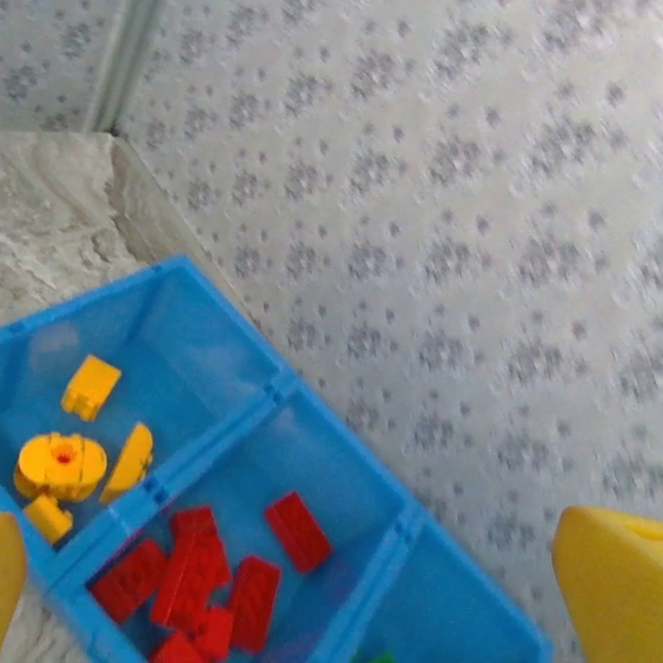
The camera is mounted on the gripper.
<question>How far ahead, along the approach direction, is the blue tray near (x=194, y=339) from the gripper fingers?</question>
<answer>15.5 in</answer>
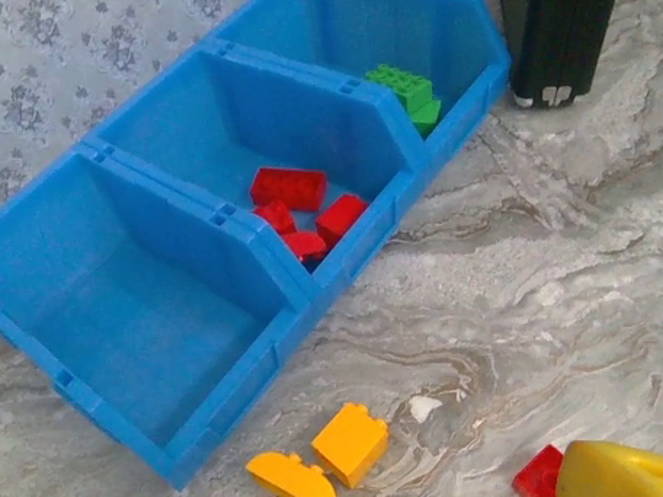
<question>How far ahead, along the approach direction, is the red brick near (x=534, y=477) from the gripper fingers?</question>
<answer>7.2 in</answer>
